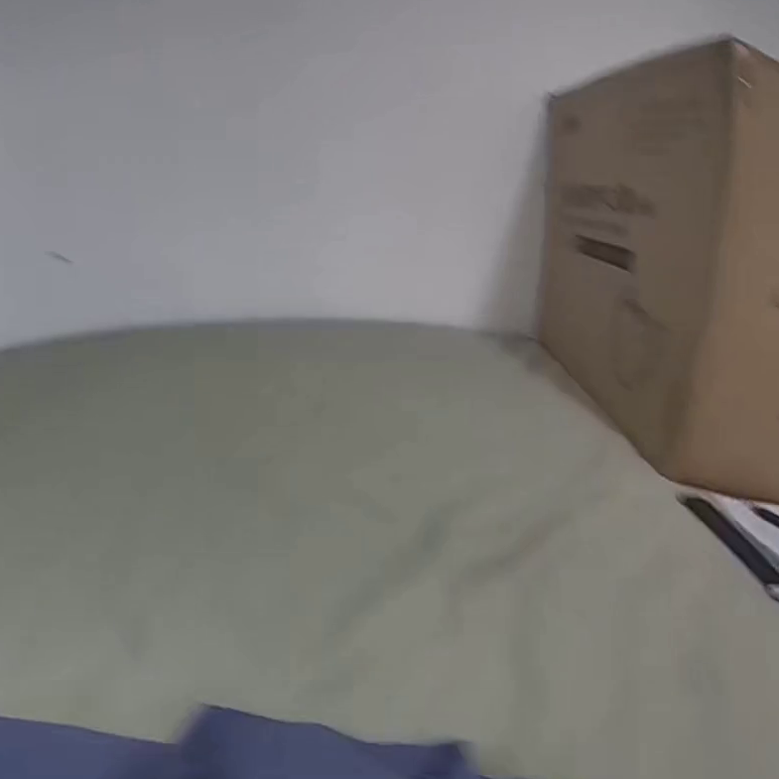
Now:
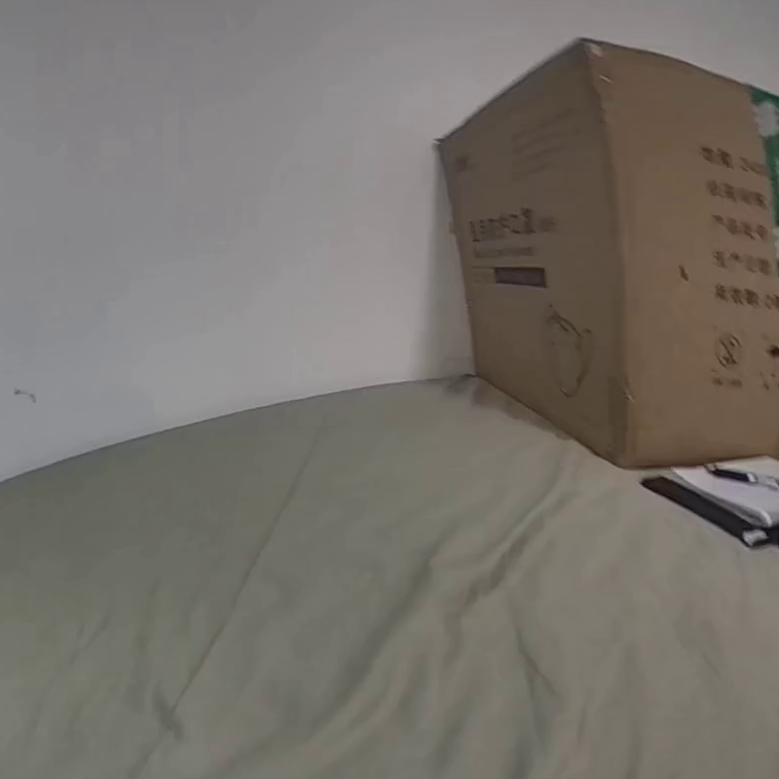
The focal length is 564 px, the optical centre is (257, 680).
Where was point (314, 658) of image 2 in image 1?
[302, 603]
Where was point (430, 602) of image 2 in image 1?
[436, 570]
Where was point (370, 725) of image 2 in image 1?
[346, 691]
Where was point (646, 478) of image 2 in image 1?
[687, 496]
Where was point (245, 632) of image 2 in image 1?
[237, 559]
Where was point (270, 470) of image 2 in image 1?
[300, 388]
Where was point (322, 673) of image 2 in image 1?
[307, 621]
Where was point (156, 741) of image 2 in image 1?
[120, 660]
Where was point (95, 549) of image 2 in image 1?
[101, 435]
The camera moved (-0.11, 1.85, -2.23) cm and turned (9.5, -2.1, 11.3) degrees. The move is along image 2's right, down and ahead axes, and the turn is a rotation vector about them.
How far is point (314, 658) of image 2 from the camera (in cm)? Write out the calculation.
Same point in image 1: (302, 603)
Lens distortion: small
With the camera's turn undone = (302, 603) rotated by (-9.5, 2.1, -11.3) degrees = (316, 687)
Disparity in y = 687 - 658 = 29 px
Pixels from centre = 687 - 680 = 7 px
Depth = (focal length · move down - pixels from centre · move ahead) / disparity = (564 · 1.85 - 7 · (-2.23)) / 29 = (1043.4 - (-15.61)) / 29 = 1059.01 / 29 = 36.5 cm
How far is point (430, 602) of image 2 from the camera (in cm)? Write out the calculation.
Same point in image 1: (436, 570)
Lens distortion: too large to triangulate
Depth ≈ 38.9 cm
